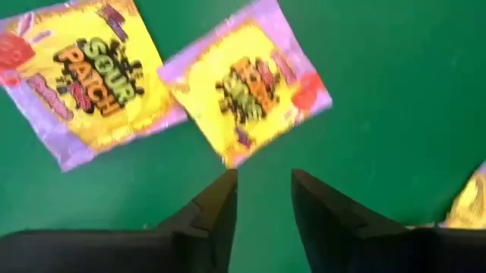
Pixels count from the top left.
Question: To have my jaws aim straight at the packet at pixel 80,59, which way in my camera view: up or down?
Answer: Up

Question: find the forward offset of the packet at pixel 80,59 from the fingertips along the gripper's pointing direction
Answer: 3.9 centimeters

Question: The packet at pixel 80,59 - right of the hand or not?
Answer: No

